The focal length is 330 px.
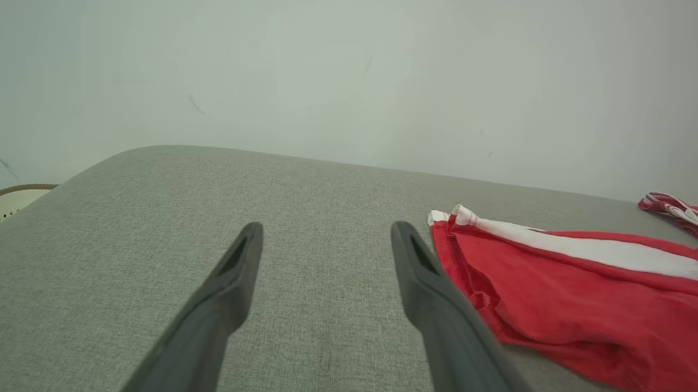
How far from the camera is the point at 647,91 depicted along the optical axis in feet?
1.870

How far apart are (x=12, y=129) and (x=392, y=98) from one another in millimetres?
728

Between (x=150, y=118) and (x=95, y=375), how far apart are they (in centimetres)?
51.7

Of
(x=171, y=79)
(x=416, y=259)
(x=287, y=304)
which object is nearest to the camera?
(x=416, y=259)

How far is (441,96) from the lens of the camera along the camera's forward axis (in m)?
0.561

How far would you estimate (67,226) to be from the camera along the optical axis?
256 millimetres

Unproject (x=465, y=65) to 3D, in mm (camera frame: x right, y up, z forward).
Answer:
(186, 211, 538)

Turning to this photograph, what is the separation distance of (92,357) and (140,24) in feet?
1.730

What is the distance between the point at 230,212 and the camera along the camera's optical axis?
296 millimetres

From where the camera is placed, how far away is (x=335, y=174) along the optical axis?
405 mm

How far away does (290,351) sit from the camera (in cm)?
18.8

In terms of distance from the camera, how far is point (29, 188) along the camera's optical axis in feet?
1.968

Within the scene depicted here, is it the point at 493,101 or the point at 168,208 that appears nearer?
the point at 168,208

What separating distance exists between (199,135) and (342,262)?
0.450 metres

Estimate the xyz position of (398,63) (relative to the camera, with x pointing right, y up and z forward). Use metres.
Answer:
(0.079, 0.214, 0.533)

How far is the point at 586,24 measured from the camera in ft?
1.694

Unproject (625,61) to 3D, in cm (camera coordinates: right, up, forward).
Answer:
(45.0, 21.9, 54.5)

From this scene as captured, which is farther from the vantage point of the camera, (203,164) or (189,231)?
(203,164)

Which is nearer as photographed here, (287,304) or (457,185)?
(287,304)

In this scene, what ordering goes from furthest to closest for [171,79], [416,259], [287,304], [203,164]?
[171,79]
[203,164]
[287,304]
[416,259]

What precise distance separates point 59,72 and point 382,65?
0.562 metres

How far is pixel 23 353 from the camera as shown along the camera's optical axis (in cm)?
16.1

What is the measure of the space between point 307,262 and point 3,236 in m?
0.267
